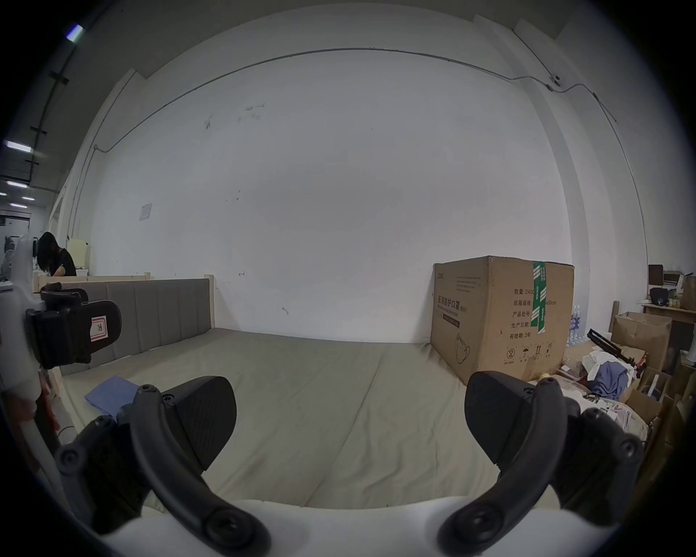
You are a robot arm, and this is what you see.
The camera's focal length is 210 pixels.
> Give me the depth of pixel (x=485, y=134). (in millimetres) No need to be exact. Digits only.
1155
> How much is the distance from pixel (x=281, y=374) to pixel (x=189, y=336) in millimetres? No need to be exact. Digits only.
787
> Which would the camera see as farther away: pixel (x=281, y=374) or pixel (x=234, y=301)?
pixel (x=234, y=301)
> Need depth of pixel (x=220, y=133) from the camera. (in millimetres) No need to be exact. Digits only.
1310
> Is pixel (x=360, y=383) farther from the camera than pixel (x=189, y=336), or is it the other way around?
pixel (x=189, y=336)
